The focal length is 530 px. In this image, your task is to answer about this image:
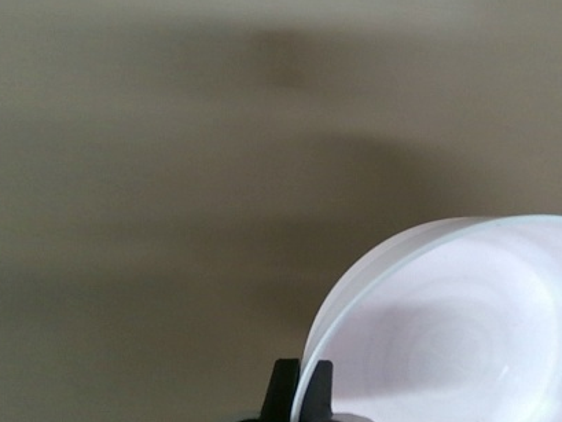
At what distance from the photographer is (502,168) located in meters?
0.285

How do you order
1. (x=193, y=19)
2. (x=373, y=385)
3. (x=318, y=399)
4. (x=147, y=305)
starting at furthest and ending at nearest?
1. (x=147, y=305)
2. (x=193, y=19)
3. (x=373, y=385)
4. (x=318, y=399)

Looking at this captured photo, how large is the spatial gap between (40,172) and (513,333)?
24.3cm

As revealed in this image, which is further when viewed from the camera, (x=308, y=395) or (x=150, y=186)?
(x=150, y=186)

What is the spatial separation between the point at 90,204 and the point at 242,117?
0.315ft

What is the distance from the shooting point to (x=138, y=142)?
0.930 feet

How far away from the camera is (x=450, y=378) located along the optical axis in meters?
0.205

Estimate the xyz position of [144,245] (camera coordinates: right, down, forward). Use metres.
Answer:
(-0.075, 0.019, 0.308)

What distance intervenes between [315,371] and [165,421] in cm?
23.9

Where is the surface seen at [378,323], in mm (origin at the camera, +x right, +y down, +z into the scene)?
(37, 42, 200)

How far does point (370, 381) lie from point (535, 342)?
0.065 m

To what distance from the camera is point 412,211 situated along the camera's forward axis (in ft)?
0.975

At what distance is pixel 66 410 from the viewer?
0.355 metres

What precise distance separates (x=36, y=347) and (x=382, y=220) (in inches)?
8.64

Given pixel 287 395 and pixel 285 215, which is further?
pixel 285 215

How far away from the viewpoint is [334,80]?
269 mm

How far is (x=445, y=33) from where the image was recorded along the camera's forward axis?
258mm

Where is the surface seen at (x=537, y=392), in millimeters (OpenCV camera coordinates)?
(99, 70, 198)

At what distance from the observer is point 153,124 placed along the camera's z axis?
0.918 feet

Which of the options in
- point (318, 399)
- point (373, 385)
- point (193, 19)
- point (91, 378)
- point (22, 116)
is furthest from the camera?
point (91, 378)

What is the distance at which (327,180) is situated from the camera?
291 millimetres

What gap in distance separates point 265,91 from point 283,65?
0.016m
